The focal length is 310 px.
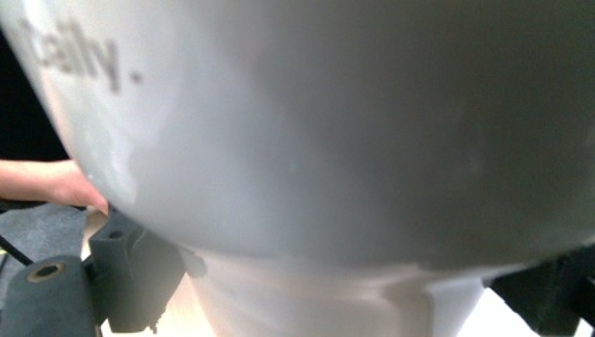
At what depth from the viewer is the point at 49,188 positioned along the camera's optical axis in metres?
0.346

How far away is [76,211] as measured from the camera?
149.9 centimetres

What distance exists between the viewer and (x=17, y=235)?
1.389m

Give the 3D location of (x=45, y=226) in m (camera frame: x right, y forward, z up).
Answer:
(-1.183, 1.424, -0.276)

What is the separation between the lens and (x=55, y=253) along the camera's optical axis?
1.292 metres

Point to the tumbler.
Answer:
(316, 127)

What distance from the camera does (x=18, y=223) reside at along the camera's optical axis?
1451mm

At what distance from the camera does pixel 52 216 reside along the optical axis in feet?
4.836

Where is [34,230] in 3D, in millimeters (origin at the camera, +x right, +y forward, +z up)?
(-1219, 1405, -292)

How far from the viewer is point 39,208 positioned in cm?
153.1

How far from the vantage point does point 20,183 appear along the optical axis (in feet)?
1.124
